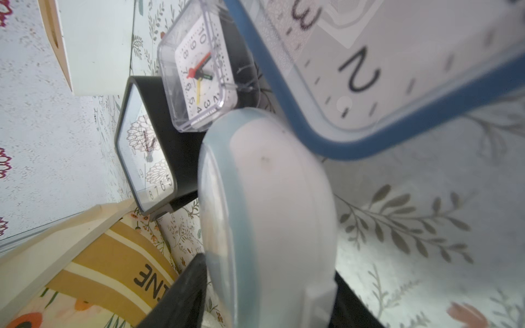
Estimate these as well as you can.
fingertip-to-black clock at column 152, row 171 lateral offset:
left 0.117 m
fingertips → the white alarm clock at column 374, row 69:
0.092 m
TCP to the black clock at column 152, row 171 along tool axis:
0.108 m
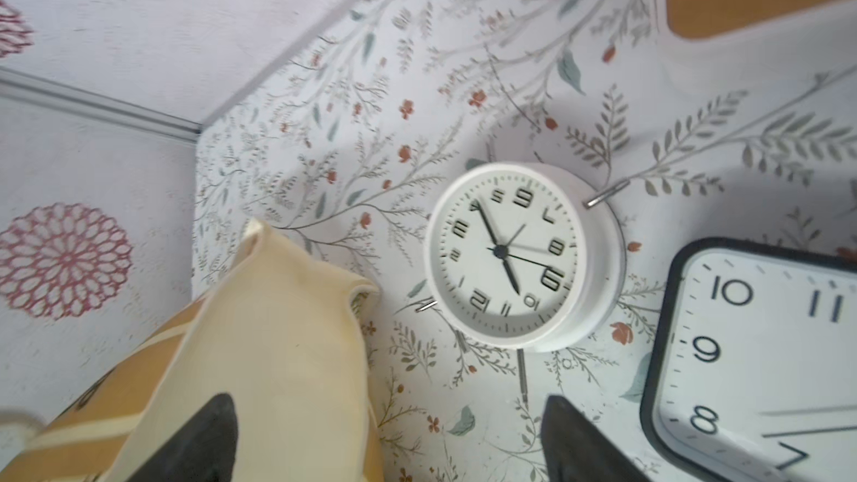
fingertip-to-white alarm clock at column 523, row 253 lateral offset:
right 0.077 m
TCP to the white alarm clock at column 523, row 253 along tool axis:
0.120 m
